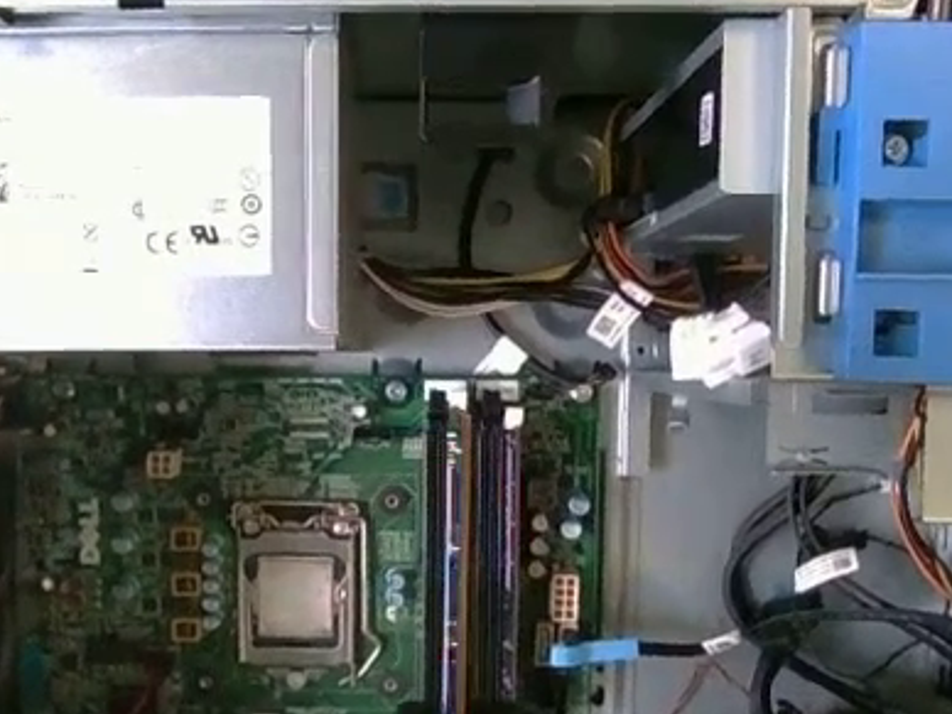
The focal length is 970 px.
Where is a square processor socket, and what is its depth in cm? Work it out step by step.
Position in the image: (298, 550)
Endpoints: (299, 504), (299, 666)
Apparent size = 666 - 504 = 162 px
Real size: about 6.5 cm
Depth = focal length * real size / apparent size = 970 * 6.5 / 162 = 38.9 cm
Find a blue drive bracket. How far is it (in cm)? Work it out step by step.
Position in the image: (921, 153)
Endpoints: (912, 381), (924, 23)
Apparent size = sqrt((924 - 912)^2 + (381 - 23)^2) = 358 px
Real size: about 8.1 cm
Depth = focal length * real size / apparent size = 970 * 8.1 / 358 = 21.9 cm
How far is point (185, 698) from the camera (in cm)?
39.4
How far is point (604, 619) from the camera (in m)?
0.397
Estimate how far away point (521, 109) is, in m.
0.235
